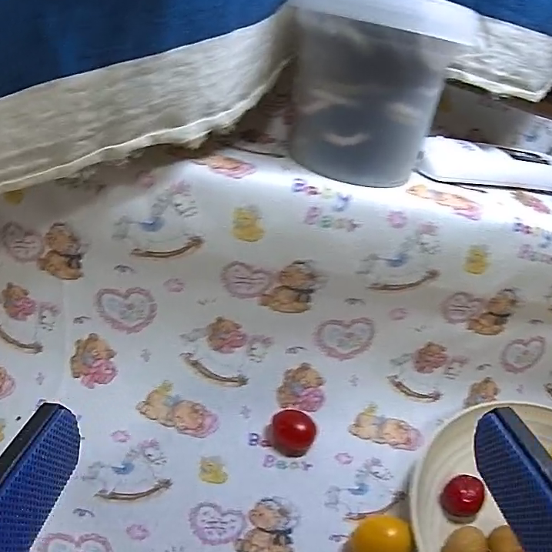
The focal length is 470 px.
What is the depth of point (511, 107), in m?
0.33
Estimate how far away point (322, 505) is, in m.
0.24
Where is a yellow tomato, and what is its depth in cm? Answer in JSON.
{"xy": [380, 540], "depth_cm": 19.6}
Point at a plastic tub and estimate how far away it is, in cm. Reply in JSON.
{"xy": [376, 47], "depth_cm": 20.8}
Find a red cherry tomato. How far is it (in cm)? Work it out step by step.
Location: (295, 429)
Opposite edges: (271, 420), (311, 443)
Span in pixels = sqrt((311 - 271)^2 + (443 - 420)^2) = 46 px
Actual span ≈ 2.7 cm
Depth = focal length * actual span / span in pixels = 470 * 2.7 / 46 = 27.6 cm
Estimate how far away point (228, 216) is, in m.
0.24
